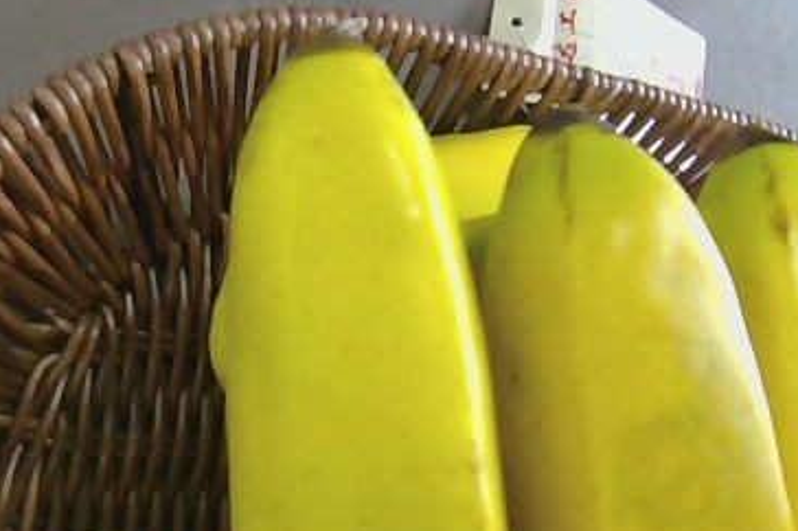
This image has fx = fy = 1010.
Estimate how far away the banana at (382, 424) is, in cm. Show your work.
True size ~ 3.6 cm
Edge pixels: (228, 439), (492, 414)
Size in the image = sqrt((492 - 228)**2 + (439 - 414)**2) = 265 px
Depth = focal length * true size / size in the image = 1010 * 3.6 / 265 = 13.7 cm
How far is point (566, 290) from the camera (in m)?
0.15
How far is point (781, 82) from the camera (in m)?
0.30
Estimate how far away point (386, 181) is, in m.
0.14
